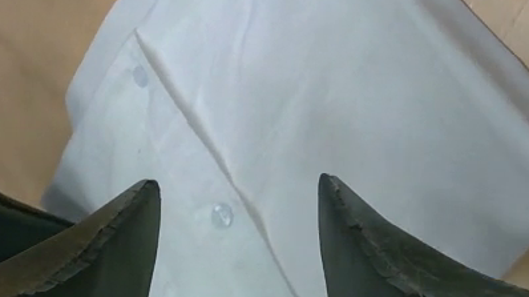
- fingers to the white cloth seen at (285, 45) forward along the gripper's pointing direction (cm): 9
- fingers to the button seen at (222, 215) forward along the gripper's pointing direction (cm): 4
- hand lateral shift for the button seen at (222, 215) (cm): 1 to the left
- the white cloth left/right of gripper: right
